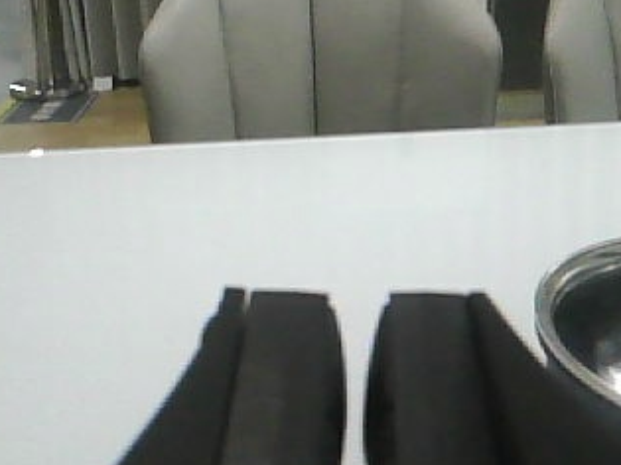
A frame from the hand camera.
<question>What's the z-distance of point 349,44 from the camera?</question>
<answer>1.338 meters</answer>
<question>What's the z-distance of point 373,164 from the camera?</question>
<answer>0.824 meters</answer>
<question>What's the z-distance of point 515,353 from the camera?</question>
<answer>0.102 meters</answer>
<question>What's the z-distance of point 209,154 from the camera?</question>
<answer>0.857 meters</answer>
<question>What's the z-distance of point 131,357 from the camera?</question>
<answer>0.547 meters</answer>
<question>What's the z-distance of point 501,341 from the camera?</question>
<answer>0.104 meters</answer>
